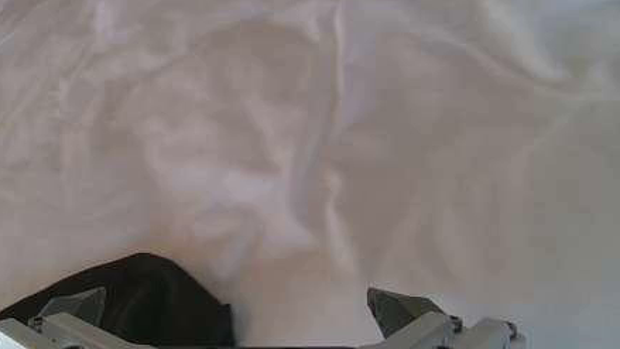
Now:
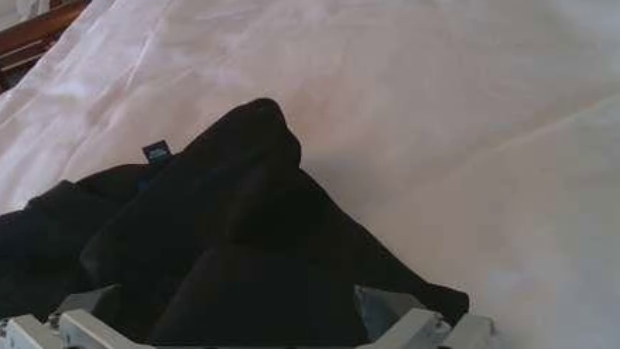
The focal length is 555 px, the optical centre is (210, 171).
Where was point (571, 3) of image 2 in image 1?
[155, 160]
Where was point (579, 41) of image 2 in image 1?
[154, 210]
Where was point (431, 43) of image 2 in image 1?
[52, 221]
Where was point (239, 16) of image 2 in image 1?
out of view
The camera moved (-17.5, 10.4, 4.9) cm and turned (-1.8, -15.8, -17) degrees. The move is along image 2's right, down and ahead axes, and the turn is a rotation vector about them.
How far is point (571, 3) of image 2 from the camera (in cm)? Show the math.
Same point in image 1: (155, 160)
Lens distortion: small
With the camera's turn undone = (155, 160) rotated by (1.8, 15.8, 17) degrees = (315, 150)
Shift in x = 315 - 571 = -256 px
Pixels from centre = 315 - 210 = 105 px
Depth = (focal length · move right - pixels from centre · move ahead) / shift = (555 · (-17.5) - 105 · 4.9) / (-256) = (-9712.5 - 514.5) / (-256) = -10227 / (-256) = 39.9 cm
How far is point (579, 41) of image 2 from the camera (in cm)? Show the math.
Same point in image 1: (154, 210)
Lens distortion: small
With the camera's turn undone = (154, 210) rotated by (1.8, 15.8, 17) degrees = (299, 197)
Shift in x = 299 - 579 = -280 px
Pixels from centre = 299 - 210 = 89 px
Depth = (focal length · move right - pixels from centre · move ahead) / shift = (555 · (-17.5) - 89 · 4.9) / (-280) = (-9712.5 - 436.1) / (-280) = -10148.6 / (-280) = 36.2 cm
